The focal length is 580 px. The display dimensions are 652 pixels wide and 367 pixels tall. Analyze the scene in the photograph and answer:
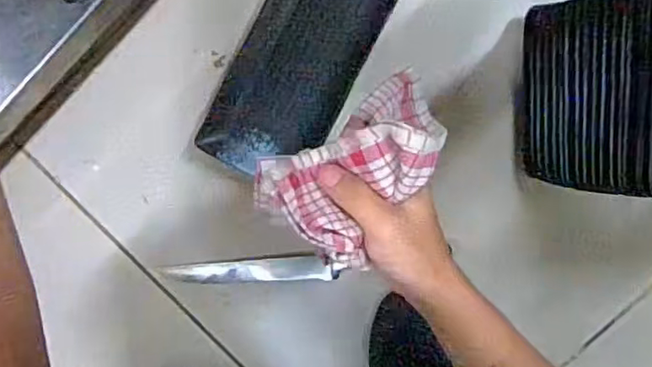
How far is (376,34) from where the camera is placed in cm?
57.9

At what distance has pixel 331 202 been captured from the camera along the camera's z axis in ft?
1.30

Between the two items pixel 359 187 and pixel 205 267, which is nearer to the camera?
pixel 359 187

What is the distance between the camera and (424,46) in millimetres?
611

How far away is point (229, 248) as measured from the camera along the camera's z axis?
25.34 inches

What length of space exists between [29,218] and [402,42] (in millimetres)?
437

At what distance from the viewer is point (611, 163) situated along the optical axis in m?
0.45

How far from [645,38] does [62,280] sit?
601 millimetres

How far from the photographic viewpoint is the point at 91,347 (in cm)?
65.1

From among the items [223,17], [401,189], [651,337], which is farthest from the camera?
[651,337]

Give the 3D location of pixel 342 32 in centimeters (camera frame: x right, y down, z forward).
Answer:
(1.7, -15.0, 57.5)

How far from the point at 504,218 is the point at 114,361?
457 millimetres

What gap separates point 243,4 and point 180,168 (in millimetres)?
186

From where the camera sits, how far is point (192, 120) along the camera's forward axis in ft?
2.06

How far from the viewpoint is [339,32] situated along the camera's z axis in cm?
57.5

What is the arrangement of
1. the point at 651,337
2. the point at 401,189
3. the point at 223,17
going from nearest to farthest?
1. the point at 401,189
2. the point at 223,17
3. the point at 651,337

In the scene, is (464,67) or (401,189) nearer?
(401,189)

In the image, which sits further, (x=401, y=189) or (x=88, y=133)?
(x=88, y=133)

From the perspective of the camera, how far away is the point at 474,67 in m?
0.61

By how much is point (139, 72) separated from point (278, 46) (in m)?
0.16

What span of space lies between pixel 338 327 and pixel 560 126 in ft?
1.06

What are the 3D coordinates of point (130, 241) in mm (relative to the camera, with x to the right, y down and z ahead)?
(-214, 63, 650)

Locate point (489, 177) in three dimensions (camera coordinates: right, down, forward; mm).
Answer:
(180, -7, 633)
